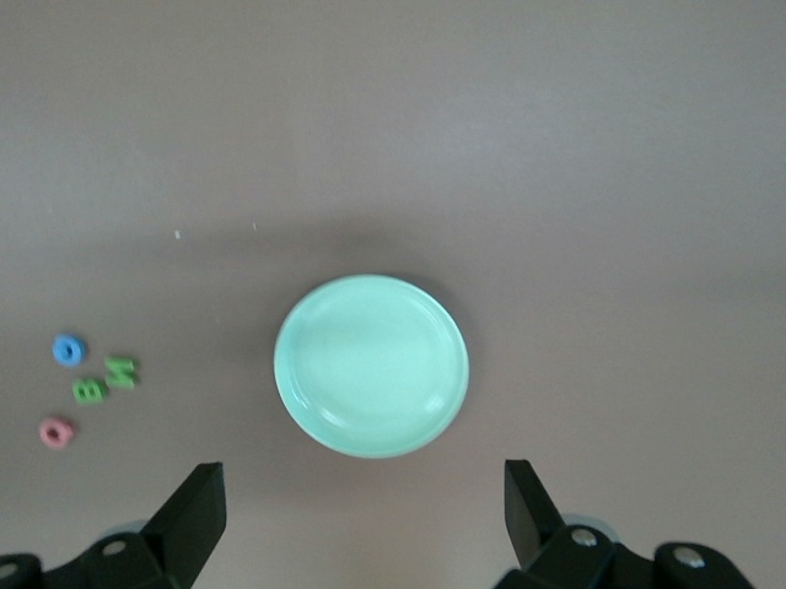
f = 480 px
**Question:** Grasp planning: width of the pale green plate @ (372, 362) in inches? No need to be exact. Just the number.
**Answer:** 8

